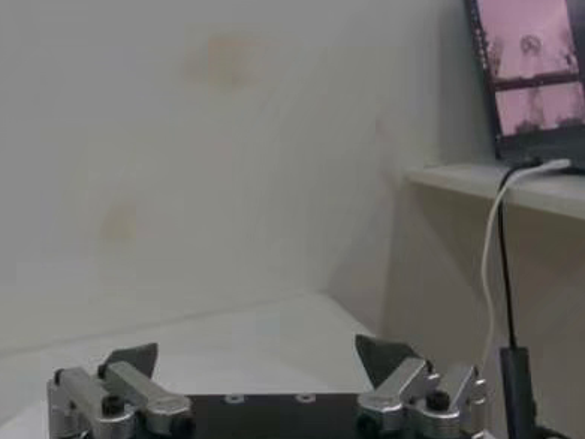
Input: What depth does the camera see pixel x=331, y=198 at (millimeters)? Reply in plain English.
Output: Around 727 millimeters.
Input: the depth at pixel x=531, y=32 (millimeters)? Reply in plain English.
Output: Close to 744 millimeters.
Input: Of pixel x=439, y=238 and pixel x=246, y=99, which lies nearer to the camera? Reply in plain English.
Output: Closer: pixel x=246, y=99
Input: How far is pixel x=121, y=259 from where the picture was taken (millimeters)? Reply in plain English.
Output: Maybe 623 millimeters.
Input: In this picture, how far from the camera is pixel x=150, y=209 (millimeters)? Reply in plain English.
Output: 628 millimeters from the camera.
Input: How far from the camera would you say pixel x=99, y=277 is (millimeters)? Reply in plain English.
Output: Pixel x=99, y=277 sits about 615 millimeters away.
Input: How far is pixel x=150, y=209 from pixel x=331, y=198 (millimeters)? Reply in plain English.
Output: Estimated: 260 millimeters.
